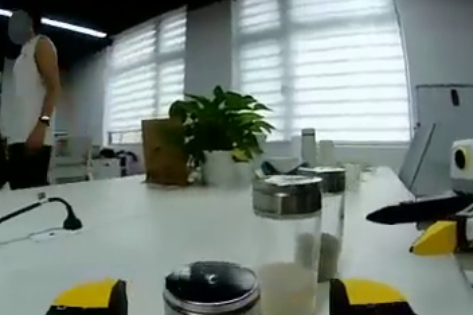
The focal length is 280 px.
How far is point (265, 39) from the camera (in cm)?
260.5
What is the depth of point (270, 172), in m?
0.994
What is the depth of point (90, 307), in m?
0.072
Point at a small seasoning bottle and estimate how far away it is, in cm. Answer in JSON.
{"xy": [333, 177], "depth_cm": 27.3}
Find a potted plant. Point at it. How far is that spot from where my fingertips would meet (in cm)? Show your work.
Where the fingertips would meet: at (225, 266), depth ≈ 12.4 cm
Potted plant: at (226, 123), depth ≈ 96.3 cm
Forward = object depth − fingertip depth = 96.3 − 12.4 = 83.9 cm
Right of the fingertips ≈ -1.4 cm
Down from the fingertips ≈ -16.7 cm
Distance = √(forward² + right² + down²) = √(83.9² + (-1.4)² + (-16.7)²) = 85.6 cm
